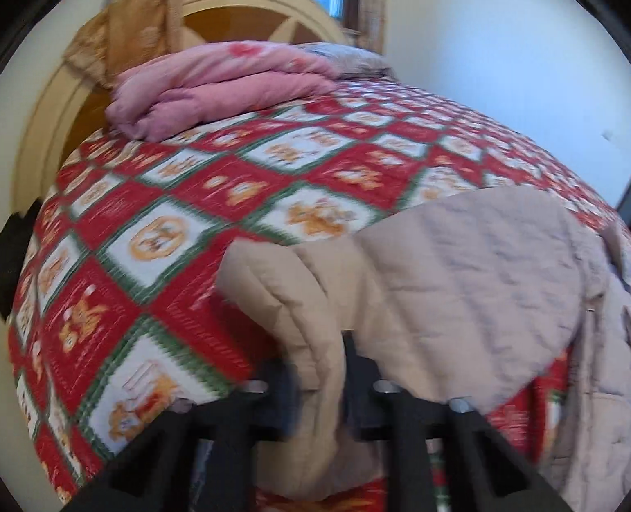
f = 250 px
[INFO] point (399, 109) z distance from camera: 55.7cm
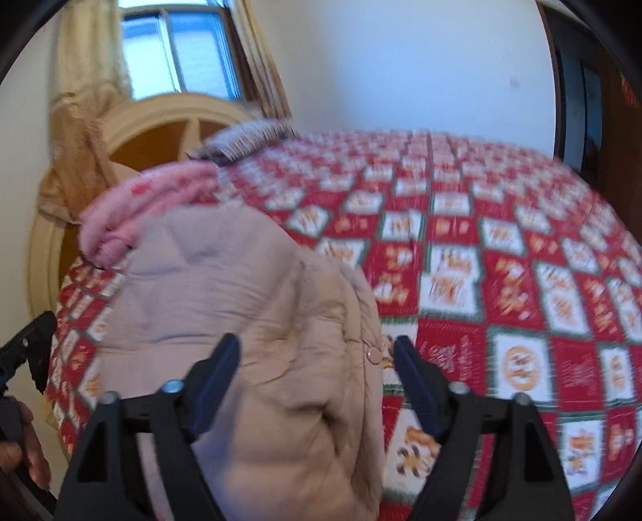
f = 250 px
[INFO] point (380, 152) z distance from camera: 82.5cm
